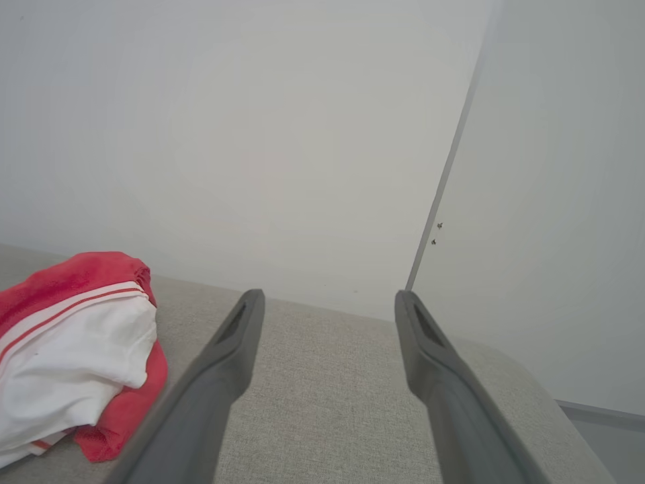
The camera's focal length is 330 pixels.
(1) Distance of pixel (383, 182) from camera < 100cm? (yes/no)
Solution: yes
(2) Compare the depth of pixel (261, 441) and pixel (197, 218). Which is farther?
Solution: pixel (197, 218)
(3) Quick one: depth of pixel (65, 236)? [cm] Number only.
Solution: 64.9
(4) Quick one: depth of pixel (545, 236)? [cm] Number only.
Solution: 65.9
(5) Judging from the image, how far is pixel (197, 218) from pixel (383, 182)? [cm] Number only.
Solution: 35.6
